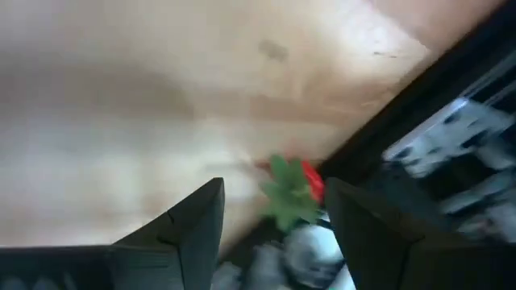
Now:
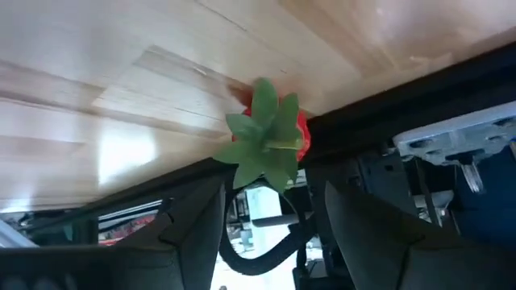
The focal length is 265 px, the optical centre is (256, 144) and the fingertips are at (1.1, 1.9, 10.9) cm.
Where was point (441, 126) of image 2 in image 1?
[416, 133]
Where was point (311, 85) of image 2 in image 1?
[307, 142]
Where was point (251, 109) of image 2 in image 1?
[273, 175]
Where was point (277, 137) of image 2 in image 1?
[296, 187]
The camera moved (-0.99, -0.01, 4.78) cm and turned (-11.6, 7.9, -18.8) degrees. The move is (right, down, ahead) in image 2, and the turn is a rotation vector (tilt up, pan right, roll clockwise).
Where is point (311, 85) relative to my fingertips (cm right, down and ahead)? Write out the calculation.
Same point in image 1: (307, 142)
Lens distortion: small
With the camera's turn undone = (307, 142) rotated by (11.6, -7.9, 18.8) degrees = (278, 100)
Shift in x = 278 - 311 = -33 px
Pixels from centre = 278 - 256 = 22 px
Depth = (focal length * move right - pixels from centre * move ahead) / shift = (265 * (-0.99) - 22 * 4.78) / (-33) = (-262.35 - 105.16) / (-33) = -367.51 / (-33) = 11.1 cm
Right of the camera = (x - centre x) * depth / focal length = (311 - 256) * 11.1 / 265 = 2.3 cm
Down from the camera = (y - centre y) * depth / focal length = (85 - 144) * 11.1 / 265 = -2.5 cm
Offset = (right, down, depth) - fingertips = (2.3, -2.5, 11.1) - (1.1, 1.9, 10.9) = (1.2, -4.4, 0.2) cm
Between the fingers? no
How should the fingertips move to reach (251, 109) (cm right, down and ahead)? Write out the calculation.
Same point in image 1: (273, 175)
Lens distortion: small, but the shift is too small to rely on once the turn is undone
Depth by eye ~ 10.2 cm
Right of the camera = (x - centre x) * depth / focal length = (251 - 256) * 10.2 / 265 = -0.2 cm
Down from the camera = (y - centre y) * depth / focal length = (109 - 144) * 10.2 / 265 = -1.3 cm
Offset = (right, down, depth) - fingertips = (-0.2, -1.3, 10.2) - (1.1, 1.9, 10.9) = (-1.3, -3.2, -0.7) cm
Between the fingers? no
